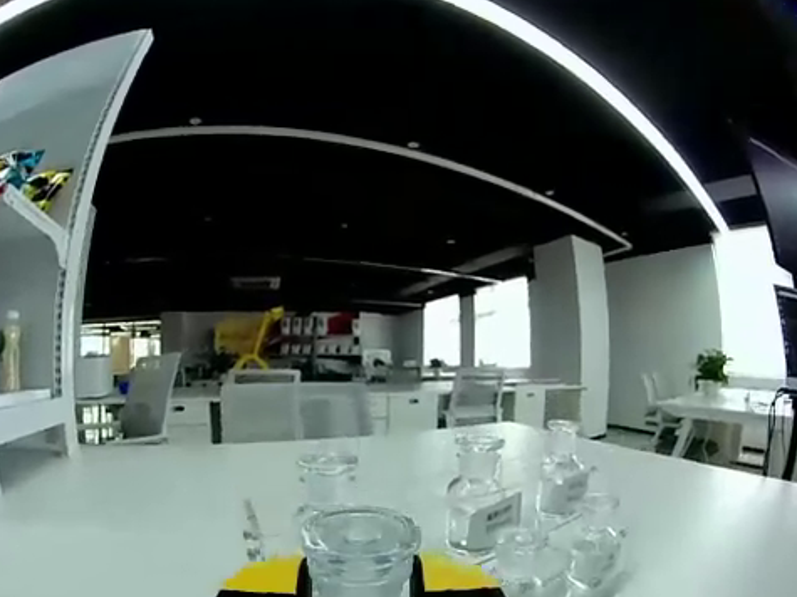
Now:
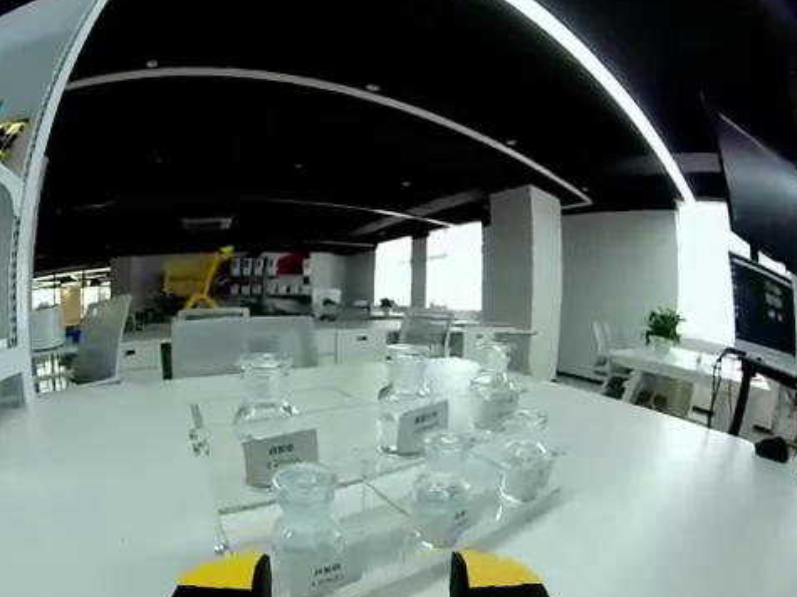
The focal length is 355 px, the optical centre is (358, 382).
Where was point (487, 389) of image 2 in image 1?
[555, 470]
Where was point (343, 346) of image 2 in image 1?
[395, 409]
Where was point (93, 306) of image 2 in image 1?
[142, 360]
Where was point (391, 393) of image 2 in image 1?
[462, 486]
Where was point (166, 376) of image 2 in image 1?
[215, 438]
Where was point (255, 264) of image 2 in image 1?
[305, 323]
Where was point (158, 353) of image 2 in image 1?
[207, 410]
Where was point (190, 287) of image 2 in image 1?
[240, 346]
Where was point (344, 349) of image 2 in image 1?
[396, 413]
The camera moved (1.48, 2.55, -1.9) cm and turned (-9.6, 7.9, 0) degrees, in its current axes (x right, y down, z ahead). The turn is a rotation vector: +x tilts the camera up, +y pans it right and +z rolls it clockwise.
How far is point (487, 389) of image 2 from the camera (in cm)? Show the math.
In image 1: (555, 470)
Lens distortion: too large to triangulate
Estimated depth ~ 33.3 cm
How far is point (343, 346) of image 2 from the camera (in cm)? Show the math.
In image 1: (395, 409)
Lens distortion: small
Corrected for the turn = (395, 409) rotated by (9.6, -7.9, 0) degrees = (346, 349)
Parallax in x = 346 - 343 = 3 px, too small to triangulate
Estimated depth ~ 247.4 cm
